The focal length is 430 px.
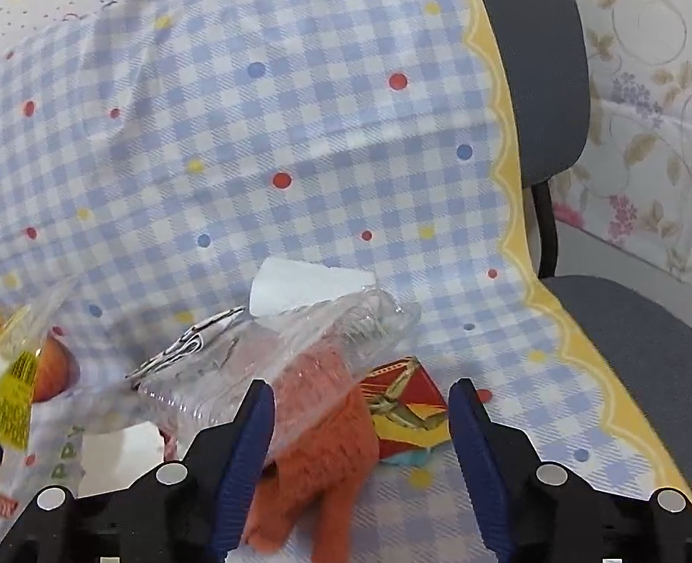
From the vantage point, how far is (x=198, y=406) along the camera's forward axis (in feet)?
0.77

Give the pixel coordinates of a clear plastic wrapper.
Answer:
(279, 361)

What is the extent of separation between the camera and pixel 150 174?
1.074ft

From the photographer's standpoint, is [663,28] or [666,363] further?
[663,28]

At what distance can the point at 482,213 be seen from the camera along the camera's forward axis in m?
0.38

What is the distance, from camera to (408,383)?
0.29m

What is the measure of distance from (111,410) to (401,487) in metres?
0.25

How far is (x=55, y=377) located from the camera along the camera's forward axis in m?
0.36

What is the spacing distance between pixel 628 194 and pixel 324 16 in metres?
0.39

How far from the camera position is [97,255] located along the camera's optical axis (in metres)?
0.33

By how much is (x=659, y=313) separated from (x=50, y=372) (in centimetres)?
57.7

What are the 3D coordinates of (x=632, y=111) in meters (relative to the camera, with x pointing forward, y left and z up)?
(0.371, -0.319, 0.192)

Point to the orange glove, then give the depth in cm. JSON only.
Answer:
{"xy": [321, 465], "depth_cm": 19.4}

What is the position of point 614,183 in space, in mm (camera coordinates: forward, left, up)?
(438, -328, 122)

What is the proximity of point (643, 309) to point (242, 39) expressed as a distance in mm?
405

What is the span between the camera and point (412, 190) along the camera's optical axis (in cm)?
36.3

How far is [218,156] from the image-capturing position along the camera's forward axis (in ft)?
1.09

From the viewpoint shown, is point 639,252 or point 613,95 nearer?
point 613,95

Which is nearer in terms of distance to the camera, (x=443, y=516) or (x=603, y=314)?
(x=443, y=516)
